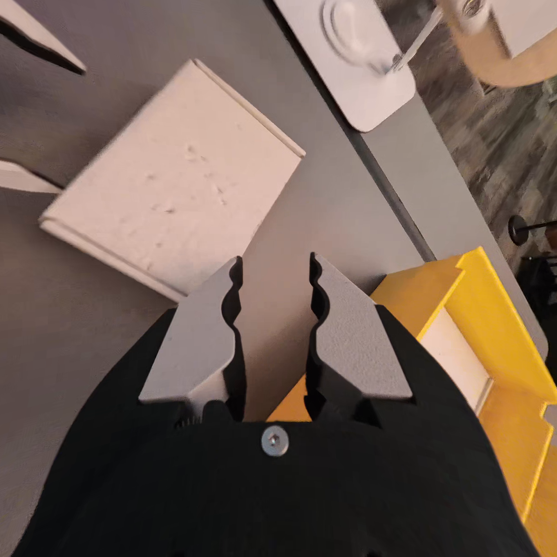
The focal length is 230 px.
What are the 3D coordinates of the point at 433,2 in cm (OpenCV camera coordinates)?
(112.1, -199.5, 168.9)

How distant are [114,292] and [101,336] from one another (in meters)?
0.035

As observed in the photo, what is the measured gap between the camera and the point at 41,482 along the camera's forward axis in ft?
0.521

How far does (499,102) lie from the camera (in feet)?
6.459

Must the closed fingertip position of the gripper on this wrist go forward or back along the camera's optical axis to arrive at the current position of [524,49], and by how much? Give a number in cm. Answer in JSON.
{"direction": "forward", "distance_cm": 2.1}

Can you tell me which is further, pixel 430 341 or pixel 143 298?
pixel 430 341

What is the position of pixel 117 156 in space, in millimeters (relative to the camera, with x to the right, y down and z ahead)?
(-100, -75, 144)

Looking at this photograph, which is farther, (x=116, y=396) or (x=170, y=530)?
(x=116, y=396)

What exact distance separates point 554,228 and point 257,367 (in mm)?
3121

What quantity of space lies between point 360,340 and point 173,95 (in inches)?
7.71

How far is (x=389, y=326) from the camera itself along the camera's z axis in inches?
3.32

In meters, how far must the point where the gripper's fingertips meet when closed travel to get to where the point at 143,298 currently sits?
0.119

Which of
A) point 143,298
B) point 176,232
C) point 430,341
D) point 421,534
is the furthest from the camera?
point 430,341

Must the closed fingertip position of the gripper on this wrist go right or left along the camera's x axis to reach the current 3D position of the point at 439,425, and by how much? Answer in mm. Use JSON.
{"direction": "right", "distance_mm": 40}

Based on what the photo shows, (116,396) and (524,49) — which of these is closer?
(116,396)

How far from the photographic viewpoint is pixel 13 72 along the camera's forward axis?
0.554 ft

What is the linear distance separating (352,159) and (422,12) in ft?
7.713

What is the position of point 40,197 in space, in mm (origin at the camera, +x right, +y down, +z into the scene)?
(-173, -58, 170)

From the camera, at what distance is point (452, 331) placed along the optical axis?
0.261 metres

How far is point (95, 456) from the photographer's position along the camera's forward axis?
0.169 feet

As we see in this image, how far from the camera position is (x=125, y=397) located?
62mm

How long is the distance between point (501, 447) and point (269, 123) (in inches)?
15.66

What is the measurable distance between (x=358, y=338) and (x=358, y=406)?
2.2 cm

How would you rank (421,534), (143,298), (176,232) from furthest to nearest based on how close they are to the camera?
(143,298)
(176,232)
(421,534)

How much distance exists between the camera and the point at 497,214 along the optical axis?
5.896 feet

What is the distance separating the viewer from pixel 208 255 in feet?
0.530

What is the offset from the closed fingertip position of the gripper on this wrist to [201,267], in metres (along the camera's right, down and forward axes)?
(-0.051, 0.006, 0.006)
